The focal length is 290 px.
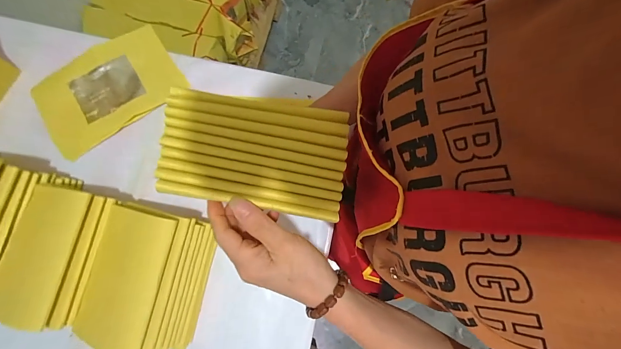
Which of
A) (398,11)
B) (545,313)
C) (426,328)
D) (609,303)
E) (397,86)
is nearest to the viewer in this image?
(609,303)

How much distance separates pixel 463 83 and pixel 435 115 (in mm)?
23

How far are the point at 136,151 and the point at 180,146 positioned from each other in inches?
11.46

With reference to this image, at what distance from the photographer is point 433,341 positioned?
275 millimetres

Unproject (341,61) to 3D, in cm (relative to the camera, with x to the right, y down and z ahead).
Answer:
(16.1, -57.9, 150.5)

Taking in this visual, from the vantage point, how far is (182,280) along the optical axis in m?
0.386

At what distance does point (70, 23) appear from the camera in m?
1.186

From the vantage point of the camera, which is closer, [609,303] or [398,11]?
[609,303]

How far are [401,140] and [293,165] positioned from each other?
0.100 m

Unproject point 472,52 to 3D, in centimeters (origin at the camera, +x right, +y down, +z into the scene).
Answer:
(9.6, -7.2, 17.5)

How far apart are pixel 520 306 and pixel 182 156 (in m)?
0.252

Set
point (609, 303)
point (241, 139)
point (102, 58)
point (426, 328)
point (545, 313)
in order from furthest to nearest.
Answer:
point (102, 58) > point (426, 328) > point (241, 139) > point (545, 313) > point (609, 303)

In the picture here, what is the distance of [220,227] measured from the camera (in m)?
0.254

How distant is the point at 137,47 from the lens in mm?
510

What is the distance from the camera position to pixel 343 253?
469 mm

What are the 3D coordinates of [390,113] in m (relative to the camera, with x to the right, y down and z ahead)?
(0.060, -0.045, 0.220)

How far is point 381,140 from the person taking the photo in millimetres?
242

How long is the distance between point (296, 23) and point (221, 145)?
1.573 m

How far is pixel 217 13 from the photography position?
105.5 cm

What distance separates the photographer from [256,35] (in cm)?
142.2

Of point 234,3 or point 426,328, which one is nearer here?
point 426,328

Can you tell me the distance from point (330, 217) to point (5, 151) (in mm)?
564

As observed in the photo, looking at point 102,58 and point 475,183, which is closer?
point 475,183
